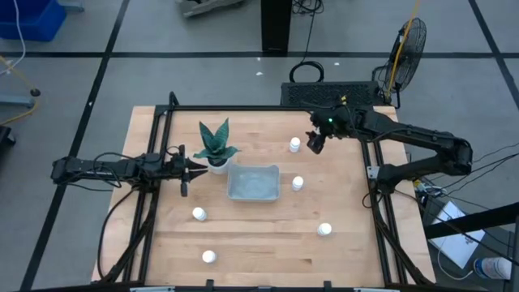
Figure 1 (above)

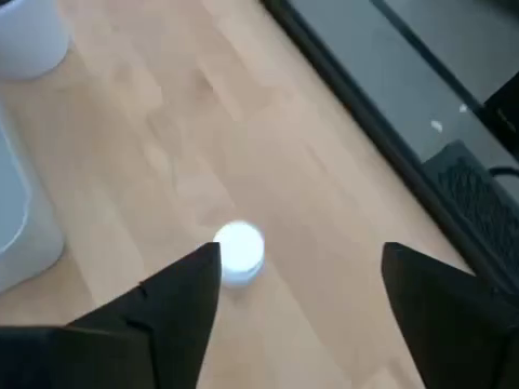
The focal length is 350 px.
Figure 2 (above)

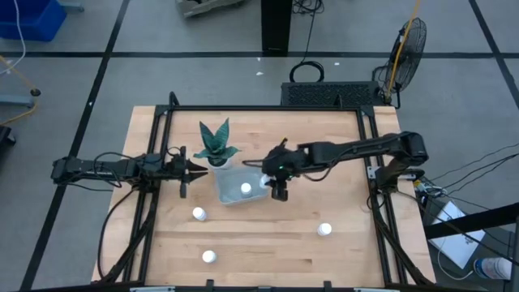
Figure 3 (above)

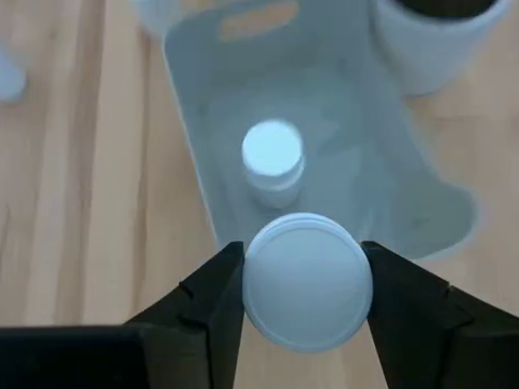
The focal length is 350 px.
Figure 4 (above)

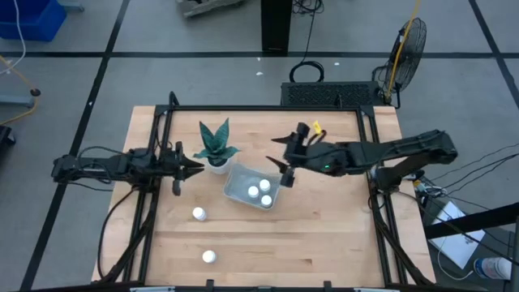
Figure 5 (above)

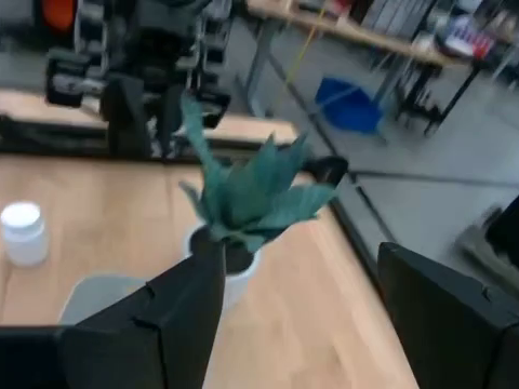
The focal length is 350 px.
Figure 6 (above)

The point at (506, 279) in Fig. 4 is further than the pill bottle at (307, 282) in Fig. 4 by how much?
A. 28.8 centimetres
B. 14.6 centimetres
B.
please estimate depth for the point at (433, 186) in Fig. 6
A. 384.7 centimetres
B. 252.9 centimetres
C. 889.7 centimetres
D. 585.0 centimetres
B.
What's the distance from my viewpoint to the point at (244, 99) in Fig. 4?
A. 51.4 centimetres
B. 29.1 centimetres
B.
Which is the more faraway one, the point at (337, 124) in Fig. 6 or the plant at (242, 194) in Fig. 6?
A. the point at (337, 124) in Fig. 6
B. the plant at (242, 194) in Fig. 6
A.
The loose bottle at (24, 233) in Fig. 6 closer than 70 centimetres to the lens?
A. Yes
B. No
A.
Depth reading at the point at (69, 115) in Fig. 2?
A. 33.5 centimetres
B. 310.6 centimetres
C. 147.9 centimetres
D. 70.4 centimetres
A.
